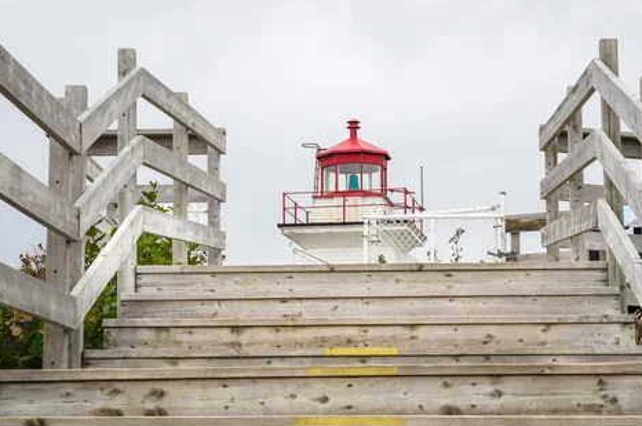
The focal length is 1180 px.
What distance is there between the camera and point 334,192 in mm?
22590

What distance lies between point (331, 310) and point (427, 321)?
59 centimetres

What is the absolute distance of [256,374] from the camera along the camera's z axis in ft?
13.4

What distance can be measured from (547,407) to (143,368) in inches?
60.7

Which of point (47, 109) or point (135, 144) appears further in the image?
point (135, 144)

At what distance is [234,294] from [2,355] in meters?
1.26

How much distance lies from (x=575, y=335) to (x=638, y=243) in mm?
2815

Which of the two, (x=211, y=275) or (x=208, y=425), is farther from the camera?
(x=211, y=275)

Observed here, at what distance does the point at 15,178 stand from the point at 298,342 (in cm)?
154

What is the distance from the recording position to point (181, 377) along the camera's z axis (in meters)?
4.14

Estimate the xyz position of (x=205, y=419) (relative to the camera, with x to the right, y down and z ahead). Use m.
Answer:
(-0.36, 0.65, 3.72)

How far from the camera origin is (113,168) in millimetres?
5476

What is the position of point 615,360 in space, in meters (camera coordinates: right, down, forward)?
(1.24, 0.62, 4.96)

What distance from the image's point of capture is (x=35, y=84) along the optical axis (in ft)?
14.6

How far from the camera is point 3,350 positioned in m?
4.93

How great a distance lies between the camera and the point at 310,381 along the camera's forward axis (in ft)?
13.4

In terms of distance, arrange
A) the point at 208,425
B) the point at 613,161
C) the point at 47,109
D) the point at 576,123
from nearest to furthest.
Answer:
the point at 208,425, the point at 47,109, the point at 613,161, the point at 576,123

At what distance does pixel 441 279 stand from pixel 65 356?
193cm

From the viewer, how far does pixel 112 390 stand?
13.7 ft

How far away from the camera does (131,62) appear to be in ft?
19.8

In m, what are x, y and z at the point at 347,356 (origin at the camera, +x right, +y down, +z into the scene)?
(0.11, 0.57, 4.74)

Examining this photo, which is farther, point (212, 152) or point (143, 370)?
point (212, 152)

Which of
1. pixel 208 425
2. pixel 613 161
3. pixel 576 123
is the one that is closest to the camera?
pixel 208 425
